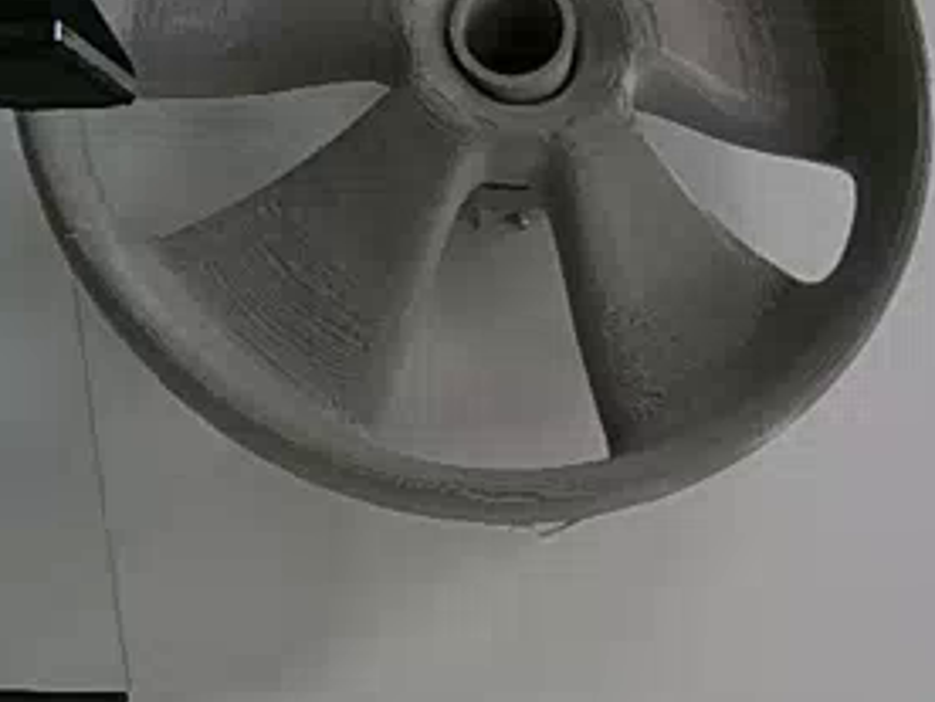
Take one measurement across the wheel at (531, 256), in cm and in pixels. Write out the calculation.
Actual size ~ 24.3 cm
Edge pixels: (69, 256), (906, 256)
Size in the image = 906 - 69 = 837 px
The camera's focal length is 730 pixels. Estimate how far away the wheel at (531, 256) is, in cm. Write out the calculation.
Depth = focal length * actual size / size in the image = 730 * 24.3 / 837 = 21.2 cm
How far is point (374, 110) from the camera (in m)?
0.222
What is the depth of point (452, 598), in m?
0.308
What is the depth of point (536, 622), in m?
0.307
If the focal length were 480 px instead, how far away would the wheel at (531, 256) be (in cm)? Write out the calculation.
Depth = focal length * actual size / size in the image = 480 * 24.3 / 837 = 13.9 cm
